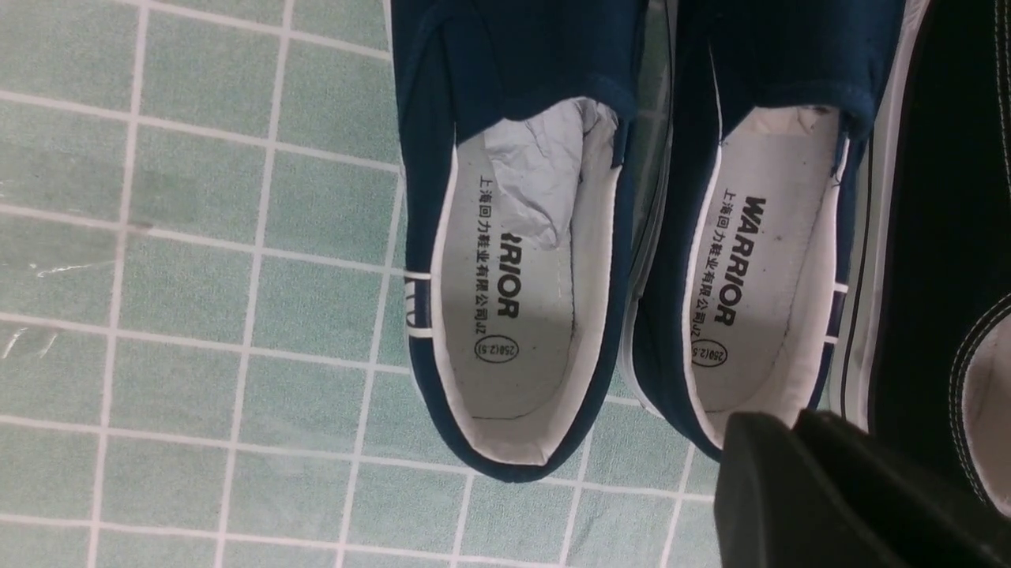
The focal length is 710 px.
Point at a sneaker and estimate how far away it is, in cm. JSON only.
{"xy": [514, 84], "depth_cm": 20.4}
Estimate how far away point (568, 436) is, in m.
0.23
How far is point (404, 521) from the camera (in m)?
0.30
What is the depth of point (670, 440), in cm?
31.4
